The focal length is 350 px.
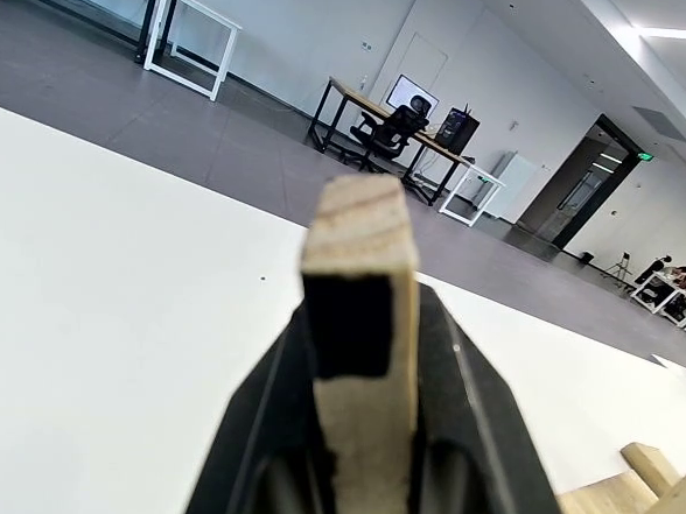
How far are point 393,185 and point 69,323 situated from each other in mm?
233

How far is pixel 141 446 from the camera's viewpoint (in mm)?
176

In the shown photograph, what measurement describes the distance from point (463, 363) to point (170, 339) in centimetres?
23.1

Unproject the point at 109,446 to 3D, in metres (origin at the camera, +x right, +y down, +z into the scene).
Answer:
(-0.115, 0.093, 0.169)

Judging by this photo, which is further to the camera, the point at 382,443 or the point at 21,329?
the point at 21,329

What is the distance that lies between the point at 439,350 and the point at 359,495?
3.0 cm

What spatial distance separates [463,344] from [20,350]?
0.232m

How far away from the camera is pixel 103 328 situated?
22.3cm

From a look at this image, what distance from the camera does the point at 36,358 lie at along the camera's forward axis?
18.7cm

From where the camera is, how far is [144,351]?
223 millimetres

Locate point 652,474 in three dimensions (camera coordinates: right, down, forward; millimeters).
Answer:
(335, 236, 366)

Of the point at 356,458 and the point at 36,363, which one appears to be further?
the point at 36,363

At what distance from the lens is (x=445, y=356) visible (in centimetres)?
6.2

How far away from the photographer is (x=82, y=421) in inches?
6.78

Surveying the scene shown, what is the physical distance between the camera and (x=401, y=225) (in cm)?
6.1

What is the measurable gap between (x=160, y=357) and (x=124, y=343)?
23 millimetres

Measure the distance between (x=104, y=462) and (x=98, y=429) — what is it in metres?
0.018

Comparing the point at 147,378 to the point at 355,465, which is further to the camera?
the point at 147,378

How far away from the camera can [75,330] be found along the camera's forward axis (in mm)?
212

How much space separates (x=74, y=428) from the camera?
6.61 inches

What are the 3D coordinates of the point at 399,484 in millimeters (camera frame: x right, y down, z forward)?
(10, 40, 60)
